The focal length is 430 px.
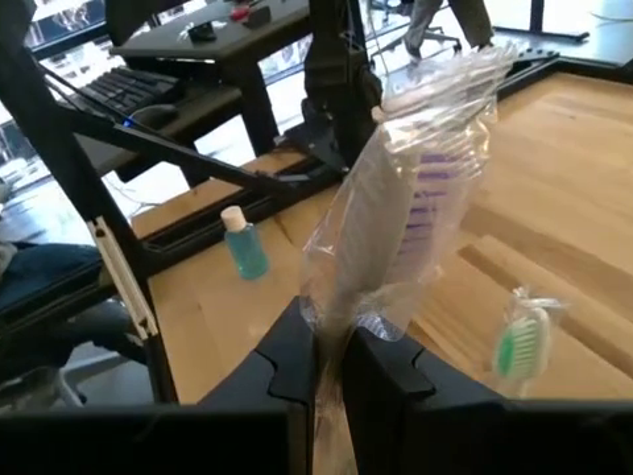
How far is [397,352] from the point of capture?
7.4 cm

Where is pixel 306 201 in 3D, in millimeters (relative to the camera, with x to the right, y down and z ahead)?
(-15, -51, 606)

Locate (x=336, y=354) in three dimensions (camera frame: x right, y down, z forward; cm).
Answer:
(0.4, 2.4, 8.9)

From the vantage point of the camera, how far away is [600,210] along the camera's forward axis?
45.6 centimetres

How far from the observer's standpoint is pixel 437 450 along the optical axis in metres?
0.05

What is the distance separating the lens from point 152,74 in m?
1.00

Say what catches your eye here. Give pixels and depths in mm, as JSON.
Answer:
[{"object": "wrapped purple toothbrush", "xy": [420, 172], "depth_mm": 80}]

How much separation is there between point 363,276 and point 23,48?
452 millimetres

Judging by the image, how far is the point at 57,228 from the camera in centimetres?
252.4

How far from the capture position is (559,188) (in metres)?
0.50

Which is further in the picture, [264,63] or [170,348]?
[264,63]

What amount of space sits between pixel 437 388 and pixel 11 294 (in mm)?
1268

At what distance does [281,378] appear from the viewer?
0.209ft

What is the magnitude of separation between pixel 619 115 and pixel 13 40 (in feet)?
2.32

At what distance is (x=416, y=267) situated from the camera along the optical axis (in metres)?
0.09

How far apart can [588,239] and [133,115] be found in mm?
739

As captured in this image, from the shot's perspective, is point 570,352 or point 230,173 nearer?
point 570,352

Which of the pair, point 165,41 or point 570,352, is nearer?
point 570,352
